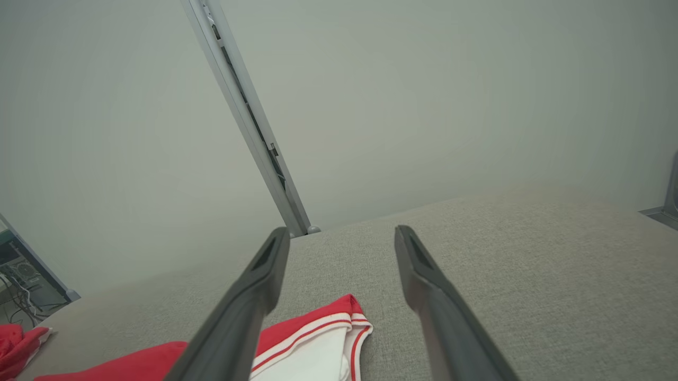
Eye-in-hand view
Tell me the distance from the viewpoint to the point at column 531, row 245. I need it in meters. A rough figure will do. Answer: 0.27 meters
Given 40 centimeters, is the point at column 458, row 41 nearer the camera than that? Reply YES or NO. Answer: NO
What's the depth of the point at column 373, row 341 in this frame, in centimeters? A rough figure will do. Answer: 22 centimeters
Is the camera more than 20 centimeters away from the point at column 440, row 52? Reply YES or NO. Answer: YES
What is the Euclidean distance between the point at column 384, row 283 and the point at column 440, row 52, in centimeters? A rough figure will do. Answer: 53 centimeters
